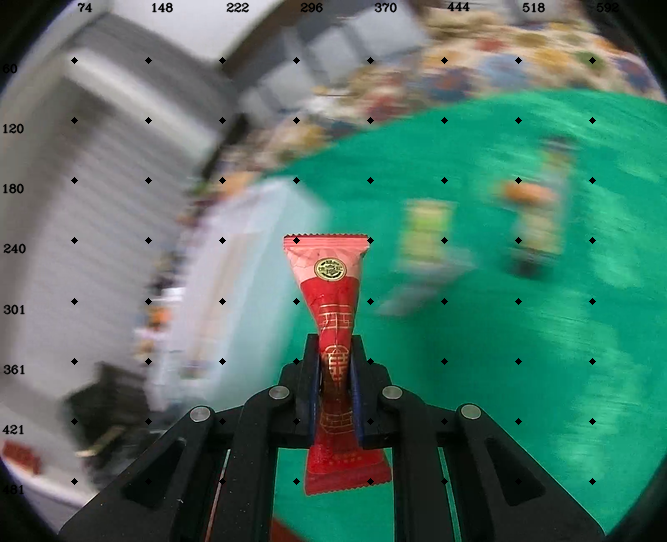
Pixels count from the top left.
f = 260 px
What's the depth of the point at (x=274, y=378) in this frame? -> ~14.4 in
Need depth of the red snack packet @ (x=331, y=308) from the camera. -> ~4.4 in
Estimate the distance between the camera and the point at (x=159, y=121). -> ~51.4 in
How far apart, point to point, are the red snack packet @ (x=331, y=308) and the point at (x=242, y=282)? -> ~11.0 in
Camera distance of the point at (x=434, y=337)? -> ~9.5 in
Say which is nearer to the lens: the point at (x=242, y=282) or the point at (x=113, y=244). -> The point at (x=242, y=282)
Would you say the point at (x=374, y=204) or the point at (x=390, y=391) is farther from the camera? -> The point at (x=374, y=204)
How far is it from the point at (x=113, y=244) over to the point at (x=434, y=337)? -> ~88.3 in
